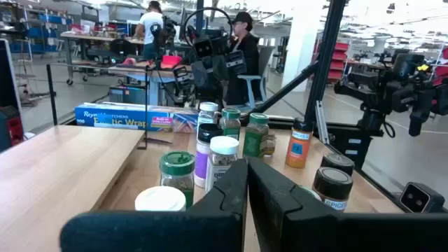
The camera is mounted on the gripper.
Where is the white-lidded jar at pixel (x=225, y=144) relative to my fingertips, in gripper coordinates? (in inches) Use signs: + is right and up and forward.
-0.5, -3.1, 8.0
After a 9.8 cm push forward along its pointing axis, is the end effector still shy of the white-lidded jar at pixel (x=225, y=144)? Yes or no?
yes
